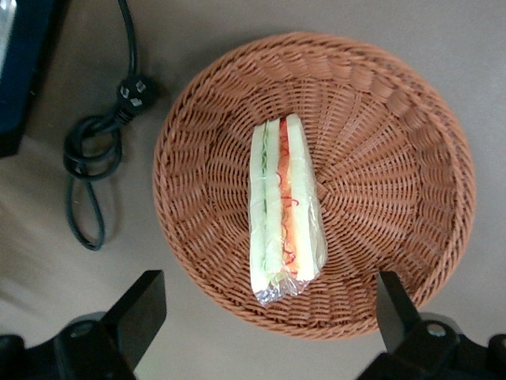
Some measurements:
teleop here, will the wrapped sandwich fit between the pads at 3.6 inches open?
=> Yes
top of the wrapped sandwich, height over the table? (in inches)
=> 5.0
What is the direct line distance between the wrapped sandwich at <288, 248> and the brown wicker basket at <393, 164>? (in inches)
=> 5.4
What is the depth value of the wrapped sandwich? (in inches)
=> 10.9
